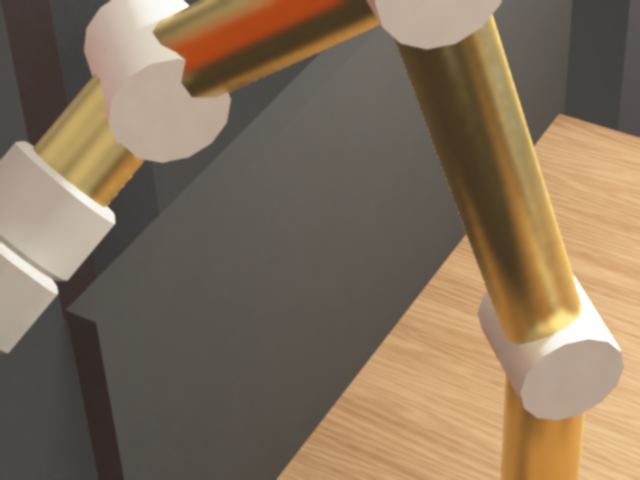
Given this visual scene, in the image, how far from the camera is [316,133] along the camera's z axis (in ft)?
3.377

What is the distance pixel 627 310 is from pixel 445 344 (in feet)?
0.471

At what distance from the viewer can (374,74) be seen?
42.46 inches

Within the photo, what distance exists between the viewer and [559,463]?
3.266ft

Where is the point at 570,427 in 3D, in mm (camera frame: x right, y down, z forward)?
(148, 111, 978)

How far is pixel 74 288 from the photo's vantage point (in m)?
2.493

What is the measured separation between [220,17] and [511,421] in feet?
1.077

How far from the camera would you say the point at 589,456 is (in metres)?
1.149

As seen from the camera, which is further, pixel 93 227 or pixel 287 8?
pixel 93 227

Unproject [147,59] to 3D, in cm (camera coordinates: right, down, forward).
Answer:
(-8.5, -8.9, 81.5)

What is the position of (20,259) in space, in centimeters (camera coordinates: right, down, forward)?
(-14.9, 1.0, 82.4)

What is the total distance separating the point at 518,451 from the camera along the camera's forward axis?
3.267 ft

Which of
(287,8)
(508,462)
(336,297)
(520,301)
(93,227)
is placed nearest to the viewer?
(287,8)

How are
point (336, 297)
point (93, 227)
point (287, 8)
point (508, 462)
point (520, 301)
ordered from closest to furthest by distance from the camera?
point (287, 8), point (93, 227), point (520, 301), point (508, 462), point (336, 297)

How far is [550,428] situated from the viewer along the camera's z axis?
97.3cm

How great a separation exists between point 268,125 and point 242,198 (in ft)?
0.167

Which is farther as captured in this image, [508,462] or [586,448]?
[586,448]

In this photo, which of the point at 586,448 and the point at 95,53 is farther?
the point at 586,448

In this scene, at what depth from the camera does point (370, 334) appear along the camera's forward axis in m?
1.216

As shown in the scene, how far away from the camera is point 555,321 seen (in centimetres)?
91.4

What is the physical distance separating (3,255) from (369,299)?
0.430m

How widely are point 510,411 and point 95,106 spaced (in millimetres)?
319

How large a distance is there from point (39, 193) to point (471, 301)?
20.49 inches
